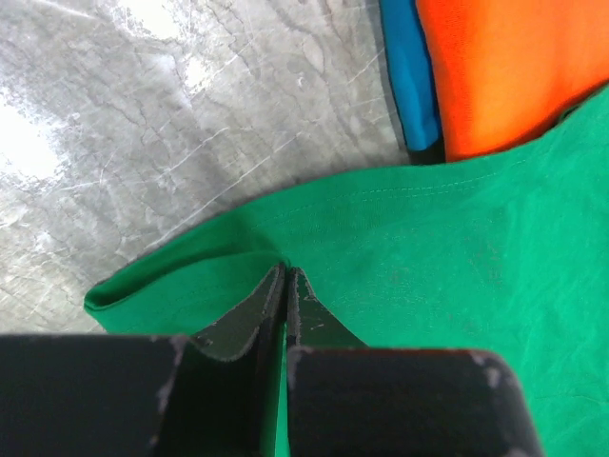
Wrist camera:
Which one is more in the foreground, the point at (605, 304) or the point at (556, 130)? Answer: That would be the point at (556, 130).
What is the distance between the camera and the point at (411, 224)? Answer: 21.1 cm from the camera.
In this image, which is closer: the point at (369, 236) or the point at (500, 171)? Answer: The point at (500, 171) is closer.
